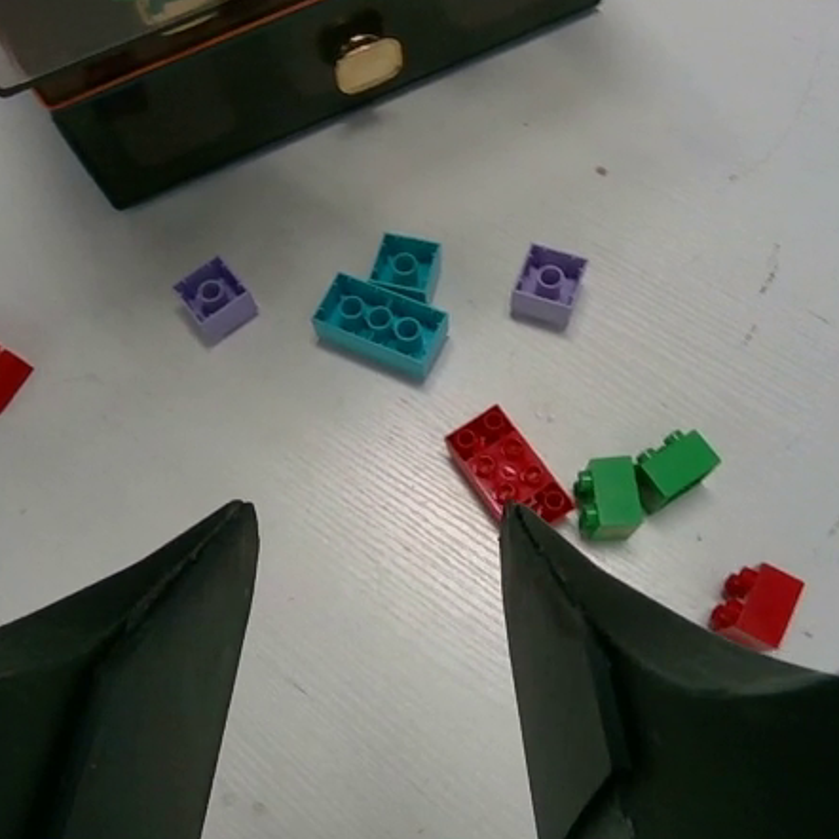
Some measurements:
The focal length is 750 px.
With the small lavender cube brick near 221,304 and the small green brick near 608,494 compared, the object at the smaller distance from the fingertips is the small green brick.
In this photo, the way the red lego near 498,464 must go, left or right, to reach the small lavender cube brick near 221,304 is left.
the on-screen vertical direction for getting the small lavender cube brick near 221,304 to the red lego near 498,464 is down
